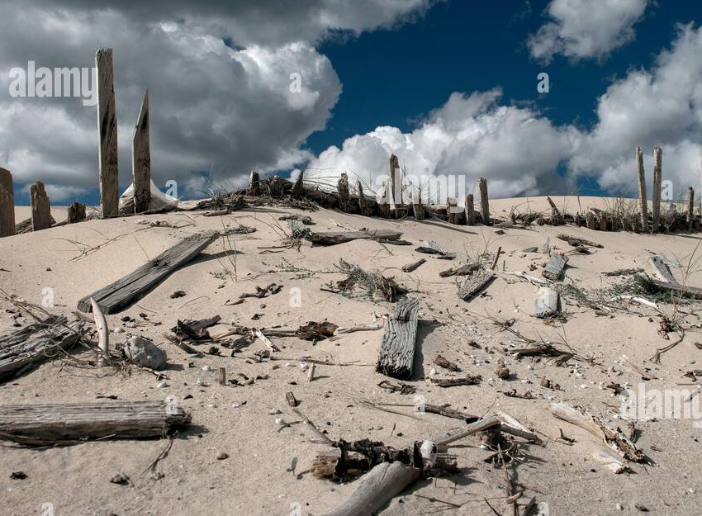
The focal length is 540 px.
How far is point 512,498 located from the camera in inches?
110

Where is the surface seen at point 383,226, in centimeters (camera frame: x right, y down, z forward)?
(62, -58, 984)

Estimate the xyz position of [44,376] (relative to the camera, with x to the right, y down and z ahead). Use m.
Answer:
(-2.12, 0.82, 4.16)

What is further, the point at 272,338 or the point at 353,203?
the point at 353,203

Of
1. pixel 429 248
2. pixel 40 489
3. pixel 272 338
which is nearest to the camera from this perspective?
pixel 40 489

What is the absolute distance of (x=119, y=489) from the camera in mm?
2860

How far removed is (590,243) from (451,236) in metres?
2.70

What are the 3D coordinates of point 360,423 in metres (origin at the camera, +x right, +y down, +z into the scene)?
(0.08, 1.12, 3.77)

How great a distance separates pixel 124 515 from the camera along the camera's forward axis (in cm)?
268

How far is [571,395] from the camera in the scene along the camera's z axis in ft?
14.7

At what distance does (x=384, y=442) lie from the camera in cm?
350

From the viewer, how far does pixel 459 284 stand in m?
7.08

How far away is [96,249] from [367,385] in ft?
15.9

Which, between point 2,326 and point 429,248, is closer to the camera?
point 2,326

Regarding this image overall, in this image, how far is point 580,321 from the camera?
6.02 metres

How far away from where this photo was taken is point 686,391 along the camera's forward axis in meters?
4.54

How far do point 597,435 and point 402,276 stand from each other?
399 centimetres

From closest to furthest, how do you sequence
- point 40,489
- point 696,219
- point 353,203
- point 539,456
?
point 40,489 < point 539,456 < point 353,203 < point 696,219

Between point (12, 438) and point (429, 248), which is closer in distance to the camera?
point (12, 438)

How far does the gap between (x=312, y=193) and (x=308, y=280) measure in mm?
4046

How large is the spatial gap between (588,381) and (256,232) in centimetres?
531

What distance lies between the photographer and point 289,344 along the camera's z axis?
5225 mm

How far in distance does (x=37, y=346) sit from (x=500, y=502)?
3.51 metres
